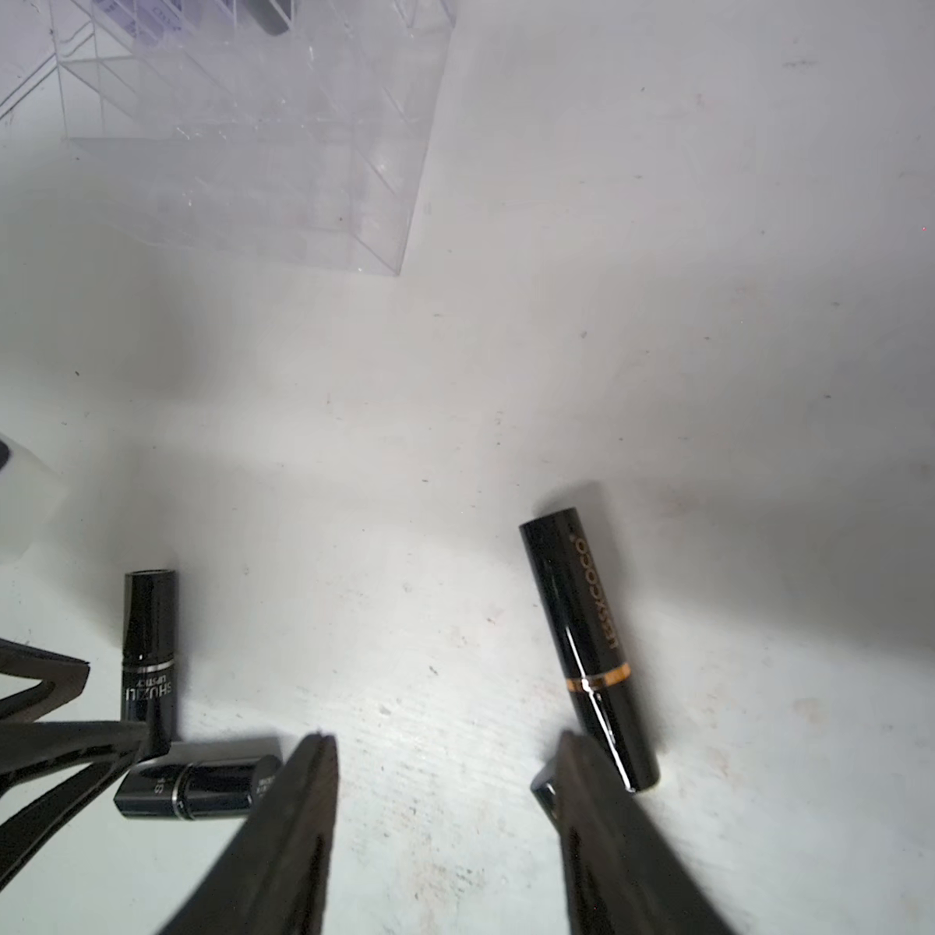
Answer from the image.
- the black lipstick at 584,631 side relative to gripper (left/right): Right.
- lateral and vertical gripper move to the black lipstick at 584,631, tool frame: Right: 0.044 metres and down: 0.025 metres.
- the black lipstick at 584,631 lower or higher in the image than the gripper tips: Higher.
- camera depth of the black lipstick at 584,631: 0.159 metres.
